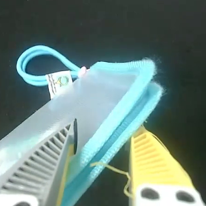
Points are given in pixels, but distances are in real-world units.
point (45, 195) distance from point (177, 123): 21 centimetres.
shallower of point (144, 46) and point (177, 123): Point (177, 123).
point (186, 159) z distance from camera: 24 centimetres.
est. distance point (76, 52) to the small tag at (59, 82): 6 centimetres.
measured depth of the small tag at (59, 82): 26 centimetres.
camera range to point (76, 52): 30 centimetres.
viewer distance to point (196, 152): 24 centimetres.
